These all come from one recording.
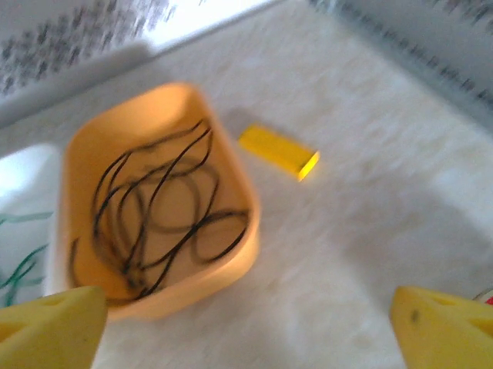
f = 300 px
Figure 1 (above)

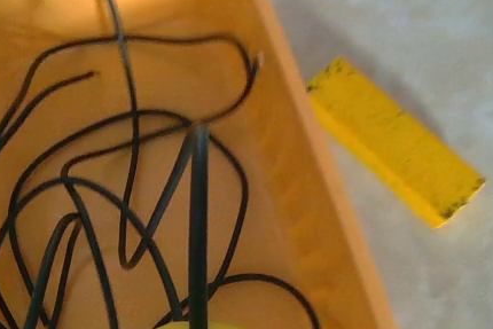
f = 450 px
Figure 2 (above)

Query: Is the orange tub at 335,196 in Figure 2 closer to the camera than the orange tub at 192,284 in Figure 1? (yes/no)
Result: Yes.
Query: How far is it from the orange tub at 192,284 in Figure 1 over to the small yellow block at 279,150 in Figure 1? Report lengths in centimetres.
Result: 17.0 centimetres.
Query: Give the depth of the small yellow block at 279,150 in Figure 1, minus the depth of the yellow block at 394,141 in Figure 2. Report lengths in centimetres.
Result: 11.2 centimetres.
